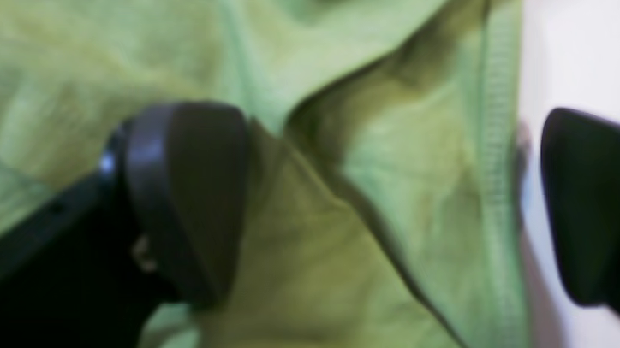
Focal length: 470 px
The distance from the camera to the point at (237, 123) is 91 mm.
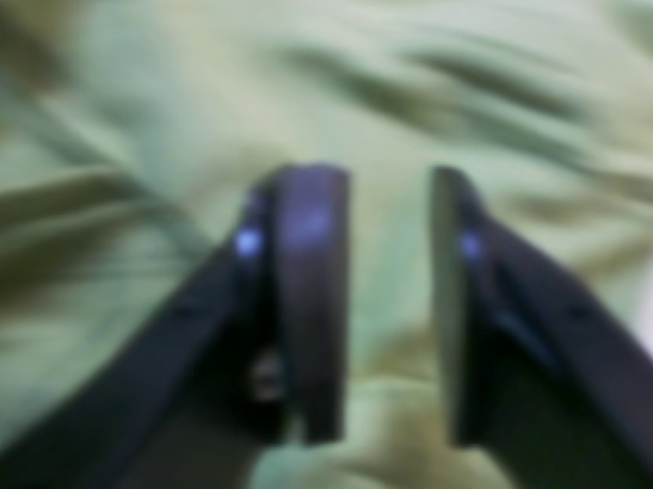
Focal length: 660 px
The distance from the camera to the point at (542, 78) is 166 mm.
